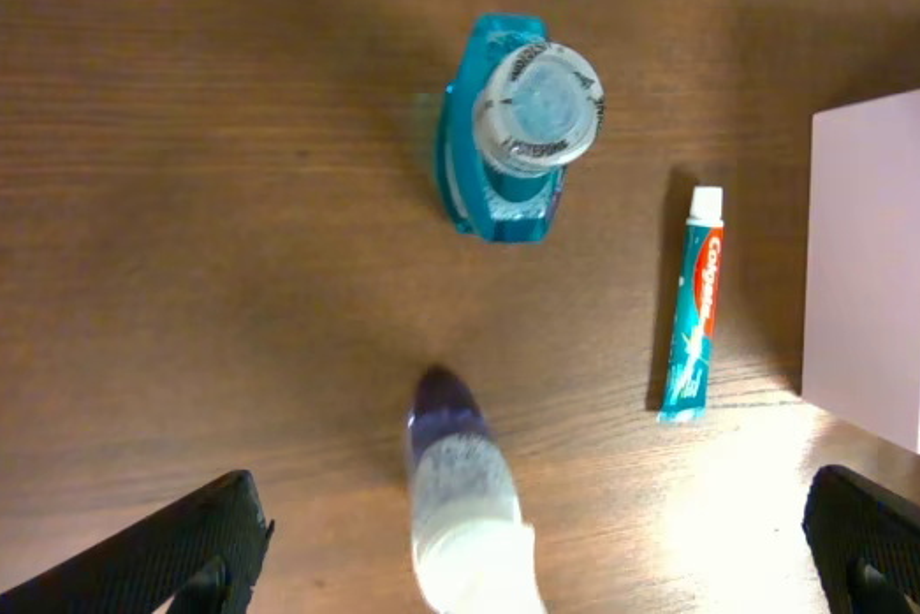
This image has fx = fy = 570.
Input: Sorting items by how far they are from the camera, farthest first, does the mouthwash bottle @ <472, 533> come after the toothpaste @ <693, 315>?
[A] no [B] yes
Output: B
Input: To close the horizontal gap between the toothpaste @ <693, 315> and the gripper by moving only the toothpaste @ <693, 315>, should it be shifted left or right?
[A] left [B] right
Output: A
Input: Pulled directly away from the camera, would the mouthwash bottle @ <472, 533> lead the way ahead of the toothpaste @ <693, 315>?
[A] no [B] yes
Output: A
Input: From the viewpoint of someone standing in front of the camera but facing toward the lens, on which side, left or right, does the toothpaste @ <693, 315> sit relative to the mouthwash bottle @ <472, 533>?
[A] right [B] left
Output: B
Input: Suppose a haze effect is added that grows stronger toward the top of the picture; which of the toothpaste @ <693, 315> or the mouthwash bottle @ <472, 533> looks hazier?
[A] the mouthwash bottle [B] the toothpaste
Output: B
